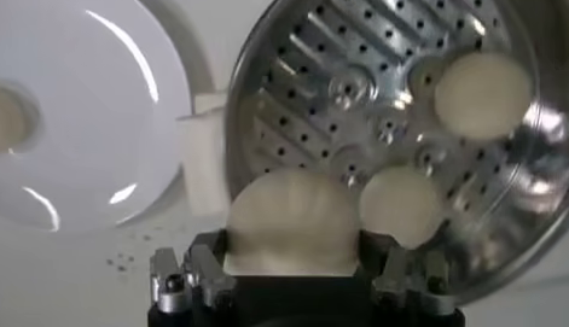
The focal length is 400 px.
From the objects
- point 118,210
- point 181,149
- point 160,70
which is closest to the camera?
point 181,149

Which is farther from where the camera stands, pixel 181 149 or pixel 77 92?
pixel 77 92

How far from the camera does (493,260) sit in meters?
0.344

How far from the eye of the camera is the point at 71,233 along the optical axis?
1.693 ft

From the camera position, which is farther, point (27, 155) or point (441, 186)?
point (27, 155)

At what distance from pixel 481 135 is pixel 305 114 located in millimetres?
150

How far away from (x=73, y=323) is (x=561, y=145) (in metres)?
0.621

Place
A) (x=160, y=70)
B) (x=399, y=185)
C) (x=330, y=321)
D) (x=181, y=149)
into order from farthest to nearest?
(x=160, y=70)
(x=399, y=185)
(x=181, y=149)
(x=330, y=321)

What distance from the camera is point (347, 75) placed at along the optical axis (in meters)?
0.344

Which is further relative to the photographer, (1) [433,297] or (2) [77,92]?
(2) [77,92]

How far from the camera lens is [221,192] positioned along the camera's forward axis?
314mm

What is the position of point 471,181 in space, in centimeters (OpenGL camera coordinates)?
(17.5, -1.7, -37.9)

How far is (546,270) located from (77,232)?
0.670m

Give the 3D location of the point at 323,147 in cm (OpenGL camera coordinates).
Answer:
(3.4, 1.4, -35.9)

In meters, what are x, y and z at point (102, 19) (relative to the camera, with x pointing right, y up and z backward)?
(-0.204, 0.160, -0.434)

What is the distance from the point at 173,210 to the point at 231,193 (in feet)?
0.769

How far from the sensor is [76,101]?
1.522 ft

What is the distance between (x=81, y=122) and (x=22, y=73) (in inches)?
3.33

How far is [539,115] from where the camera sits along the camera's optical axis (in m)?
0.357

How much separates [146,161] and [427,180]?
1.055ft

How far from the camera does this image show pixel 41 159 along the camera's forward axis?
0.482m

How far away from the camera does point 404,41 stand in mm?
340

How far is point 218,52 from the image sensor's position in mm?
465
